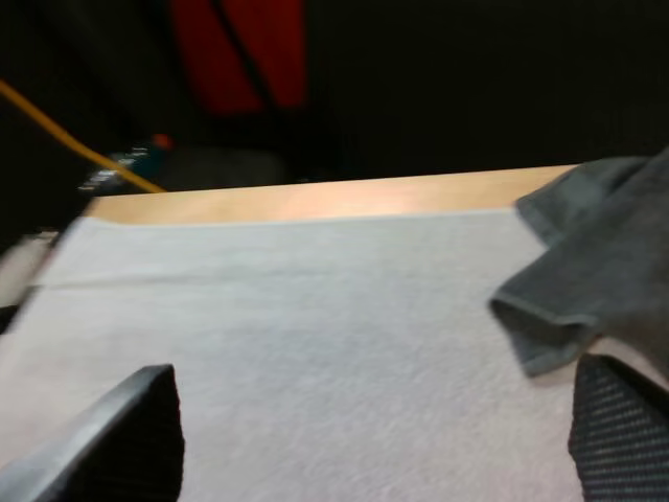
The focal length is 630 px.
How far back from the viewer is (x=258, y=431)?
19.02 inches

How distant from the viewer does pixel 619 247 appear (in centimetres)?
46.9

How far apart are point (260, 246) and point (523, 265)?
0.251 meters

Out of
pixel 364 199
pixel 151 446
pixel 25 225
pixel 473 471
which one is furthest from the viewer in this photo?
pixel 25 225

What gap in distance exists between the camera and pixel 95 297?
0.660 meters

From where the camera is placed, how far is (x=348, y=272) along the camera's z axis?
56.1 centimetres

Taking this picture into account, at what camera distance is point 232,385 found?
51.7 centimetres

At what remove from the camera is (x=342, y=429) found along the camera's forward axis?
0.466m

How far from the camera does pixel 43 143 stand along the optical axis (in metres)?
1.134

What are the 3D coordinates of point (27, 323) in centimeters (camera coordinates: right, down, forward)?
(-33.6, 6.8, 68.8)

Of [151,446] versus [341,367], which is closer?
[151,446]

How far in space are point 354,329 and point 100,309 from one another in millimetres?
281

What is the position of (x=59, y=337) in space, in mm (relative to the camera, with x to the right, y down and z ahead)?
(-281, 76, 639)

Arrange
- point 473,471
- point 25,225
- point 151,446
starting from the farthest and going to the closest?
point 25,225, point 473,471, point 151,446

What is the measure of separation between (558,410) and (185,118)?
1164mm

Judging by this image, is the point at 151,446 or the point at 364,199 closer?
the point at 151,446

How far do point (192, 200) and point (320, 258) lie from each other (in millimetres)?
233

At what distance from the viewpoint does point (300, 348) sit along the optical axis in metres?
0.521

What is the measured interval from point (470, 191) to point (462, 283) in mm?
96

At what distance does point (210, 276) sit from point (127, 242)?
161mm

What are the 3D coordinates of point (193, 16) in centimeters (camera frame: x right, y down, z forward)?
(-27.3, -45.2, 118.5)

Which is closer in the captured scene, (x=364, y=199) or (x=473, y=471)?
(x=473, y=471)

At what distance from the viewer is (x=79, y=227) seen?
2.571ft
